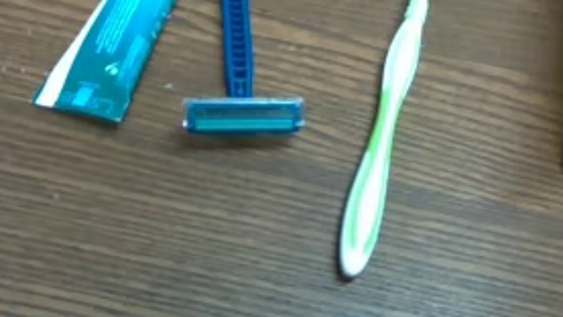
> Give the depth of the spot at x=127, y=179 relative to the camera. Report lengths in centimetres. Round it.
Its depth is about 24 centimetres.
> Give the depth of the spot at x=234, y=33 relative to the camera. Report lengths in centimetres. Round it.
Its depth is about 27 centimetres.
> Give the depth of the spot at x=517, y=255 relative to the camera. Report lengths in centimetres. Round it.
Its depth is about 24 centimetres.
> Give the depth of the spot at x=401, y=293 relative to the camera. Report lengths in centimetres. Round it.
Its depth is about 22 centimetres.
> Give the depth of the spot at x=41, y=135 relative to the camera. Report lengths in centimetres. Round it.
Its depth is about 25 centimetres.
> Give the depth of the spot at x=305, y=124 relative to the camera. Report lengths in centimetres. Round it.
Its depth is about 26 centimetres.
